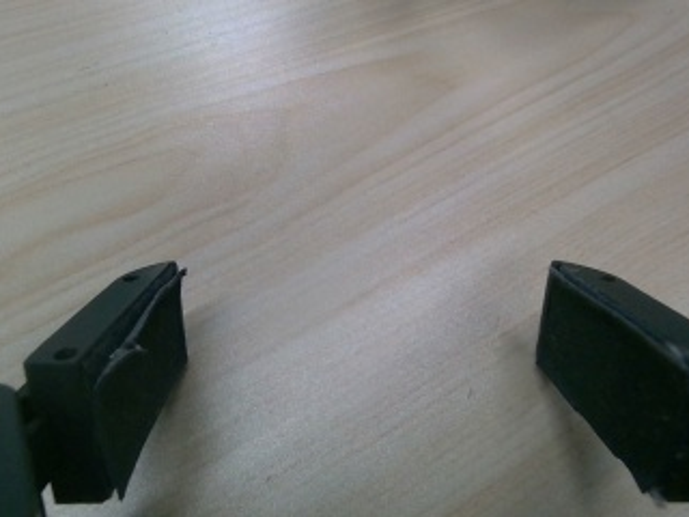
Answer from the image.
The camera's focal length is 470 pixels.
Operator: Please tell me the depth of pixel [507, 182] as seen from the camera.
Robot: 13.4 centimeters
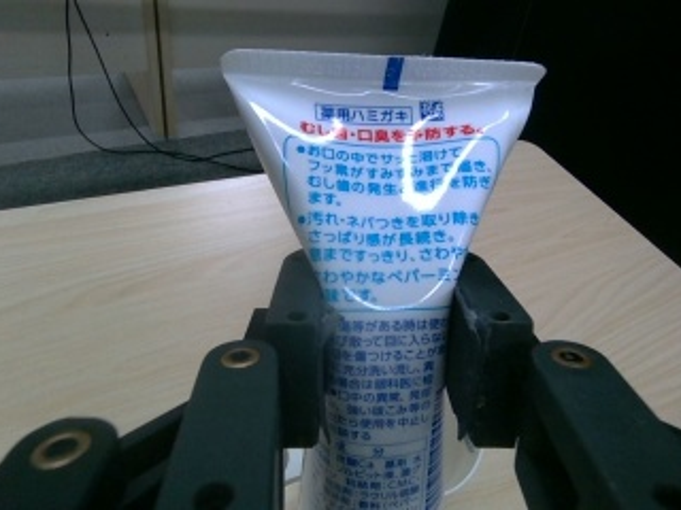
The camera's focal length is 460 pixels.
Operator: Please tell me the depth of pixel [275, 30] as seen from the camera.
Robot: 147.3 centimeters
